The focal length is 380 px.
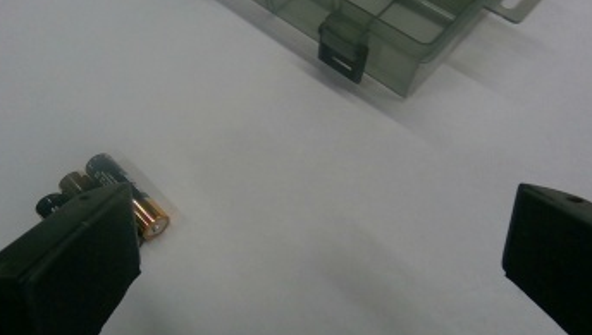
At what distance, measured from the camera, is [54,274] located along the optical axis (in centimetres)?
5.9

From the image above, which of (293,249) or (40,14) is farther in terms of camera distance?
(40,14)

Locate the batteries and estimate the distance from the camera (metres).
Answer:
(111, 172), 0.174 metres

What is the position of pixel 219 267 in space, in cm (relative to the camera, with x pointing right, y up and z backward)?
(-3.5, -4.5, -16.6)

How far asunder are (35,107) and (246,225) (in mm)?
144

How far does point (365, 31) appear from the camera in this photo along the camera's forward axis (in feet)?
0.56

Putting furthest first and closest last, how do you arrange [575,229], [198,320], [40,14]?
[40,14] > [198,320] > [575,229]

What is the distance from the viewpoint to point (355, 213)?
17.3 centimetres

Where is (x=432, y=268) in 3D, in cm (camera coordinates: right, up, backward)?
(5.9, -4.4, -16.2)

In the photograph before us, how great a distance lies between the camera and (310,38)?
216mm

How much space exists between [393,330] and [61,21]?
0.26m

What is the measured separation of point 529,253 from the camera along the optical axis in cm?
8.6

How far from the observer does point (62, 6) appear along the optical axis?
23.8 centimetres

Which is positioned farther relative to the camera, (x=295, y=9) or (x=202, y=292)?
(x=295, y=9)

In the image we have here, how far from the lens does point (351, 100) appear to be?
19.8 centimetres

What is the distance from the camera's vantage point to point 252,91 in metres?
0.20

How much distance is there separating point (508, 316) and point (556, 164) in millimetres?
76

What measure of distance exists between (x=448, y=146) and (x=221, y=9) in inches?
6.10
